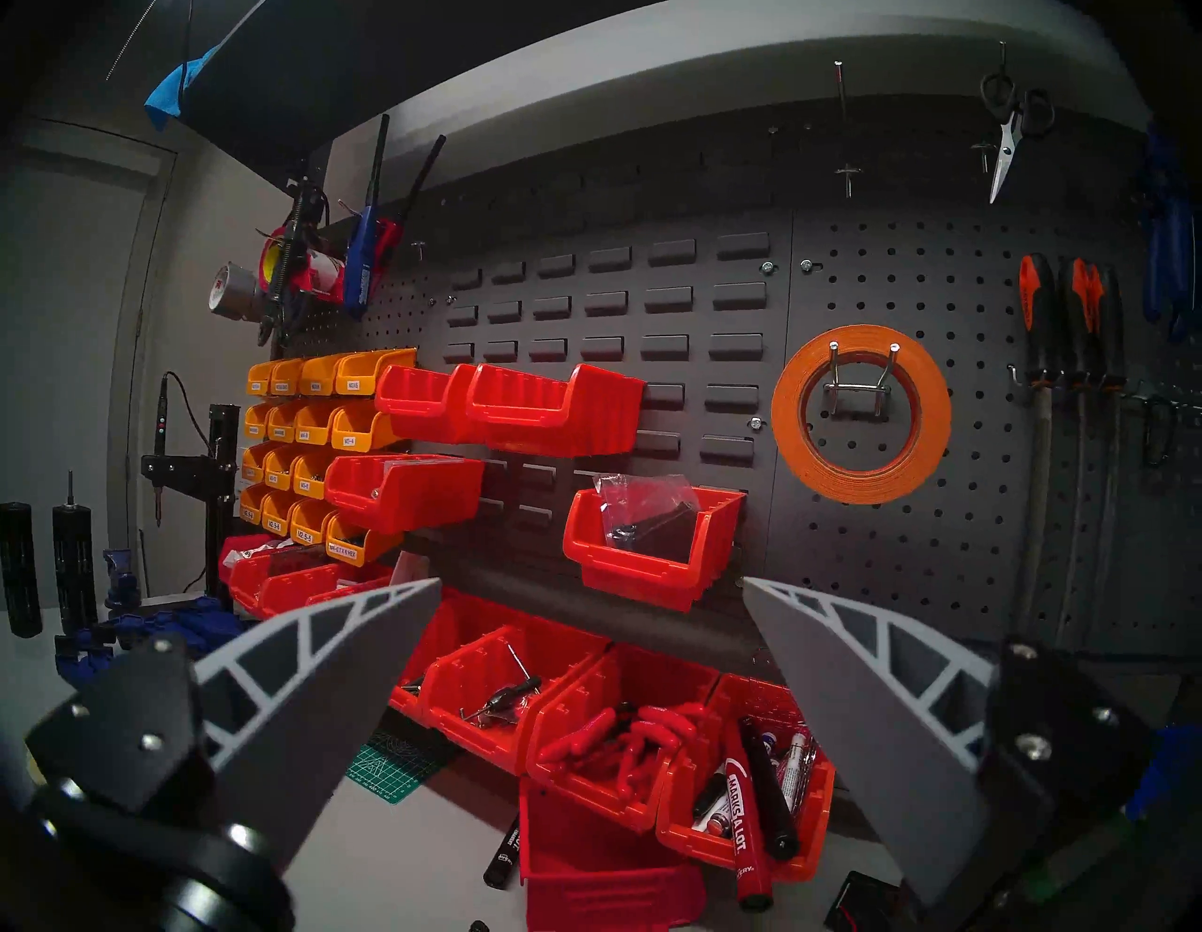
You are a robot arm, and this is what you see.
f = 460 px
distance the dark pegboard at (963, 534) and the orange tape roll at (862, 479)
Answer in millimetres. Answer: About 152 millimeters.
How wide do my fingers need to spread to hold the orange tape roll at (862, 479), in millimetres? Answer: About 113 millimeters.
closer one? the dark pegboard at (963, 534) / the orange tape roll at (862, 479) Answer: The orange tape roll.
